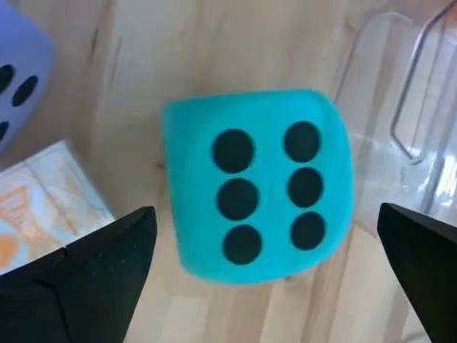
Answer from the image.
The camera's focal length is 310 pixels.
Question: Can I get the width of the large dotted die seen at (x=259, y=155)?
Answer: Maybe 8 cm.

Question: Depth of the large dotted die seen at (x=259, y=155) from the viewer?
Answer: The depth is 12 cm.

